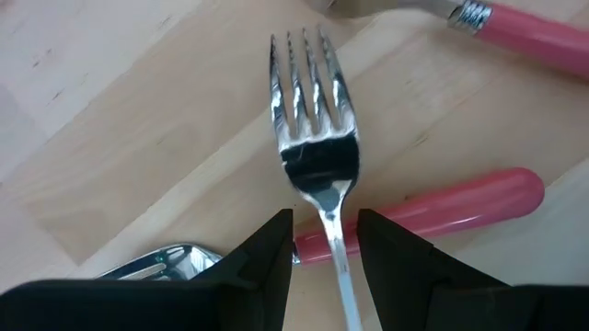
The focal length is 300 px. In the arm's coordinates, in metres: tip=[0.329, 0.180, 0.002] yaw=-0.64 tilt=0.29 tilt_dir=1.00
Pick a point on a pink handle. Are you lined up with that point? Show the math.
Pink handle: pixel (442, 211)
Where the gripper would land: (324, 220)
Gap right in the image ≈ 0.045 m
Gap up in the image ≈ 0.001 m
Image right, in the arm's axes = (cos(yaw), sin(yaw)) = (cos(-0.64), sin(-0.64)) = (0.802, -0.597)
Image up, in the arm's axes = (-sin(yaw), cos(yaw)) = (0.597, 0.802)
Move = gap right × image right + gap up × image up = 0.045 × (0.802, -0.597) + 0.001 × (0.597, 0.802) = (0.037, -0.026) m
Goal = tip + move = (0.329, 0.180) + (0.037, -0.026) = (0.366, 0.154) m
Distance to move = √(0.037² + (-0.026)²) = 0.045 m
Lined up (within 0.02 m)? 0.045 ≥ 0.02, so no
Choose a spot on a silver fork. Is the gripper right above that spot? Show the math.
Silver fork: pixel (313, 138)
Where the gripper would land: (324, 220)
Gap right in the image ≈ -0.004 m
Gap up in the image ≈ 0.029 m
Image right, in the arm's axes = (cos(yaw), sin(yaw)) = (cos(-0.64), sin(-0.64)) = (0.802, -0.597)
Image up, in the arm's axes = (-sin(yaw), cos(yaw)) = (0.597, 0.802)
Move = gap right × image right + gap up × image up = -0.004 × (0.802, -0.597) + 0.029 × (0.597, 0.802) = (0.014, 0.026) m
Goal = tip + move = (0.329, 0.180) + (0.014, 0.026) = (0.343, 0.206) m
Distance to move = √(0.014² + 0.026²) = 0.030 m
Lined up (within 0.02 m)? 0.030 ≥ 0.02, so no
